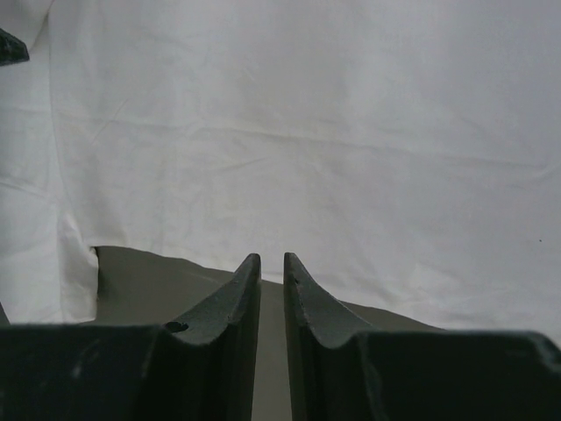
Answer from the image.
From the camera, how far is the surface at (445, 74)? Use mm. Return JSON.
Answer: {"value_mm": 204}
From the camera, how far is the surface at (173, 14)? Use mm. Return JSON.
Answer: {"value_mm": 251}
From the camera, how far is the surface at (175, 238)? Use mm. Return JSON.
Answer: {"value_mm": 282}
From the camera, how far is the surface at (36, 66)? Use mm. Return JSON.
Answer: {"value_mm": 297}
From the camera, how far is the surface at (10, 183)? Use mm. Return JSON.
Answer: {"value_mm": 331}
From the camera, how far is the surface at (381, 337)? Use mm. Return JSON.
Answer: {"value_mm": 33}
